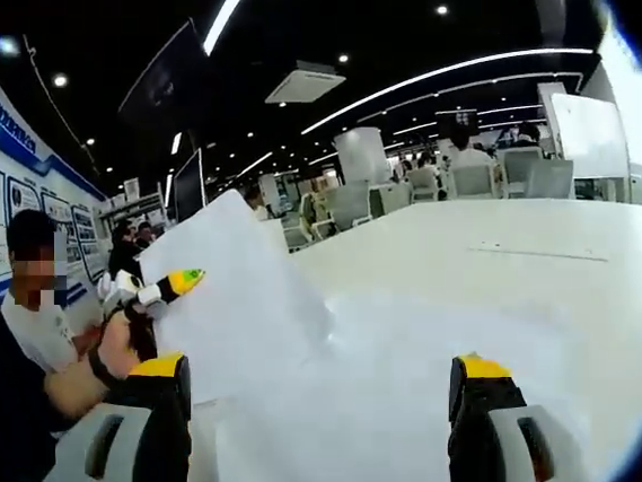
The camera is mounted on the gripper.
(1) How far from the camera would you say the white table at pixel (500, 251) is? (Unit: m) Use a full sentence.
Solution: The camera's distance to the white table at pixel (500, 251) comes out to 0.3 meters.
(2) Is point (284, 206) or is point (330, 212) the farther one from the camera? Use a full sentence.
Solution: Seen from the camera, of point (284, 206) and point (330, 212) the further one is point (284, 206).
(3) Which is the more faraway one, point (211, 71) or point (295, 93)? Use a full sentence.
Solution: Of point (211, 71) and point (295, 93), the more distant from the viewpoint is point (295, 93).
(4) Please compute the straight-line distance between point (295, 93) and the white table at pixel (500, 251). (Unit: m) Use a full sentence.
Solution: Going straight from point (295, 93) to the white table at pixel (500, 251) covers 3.7 meters.
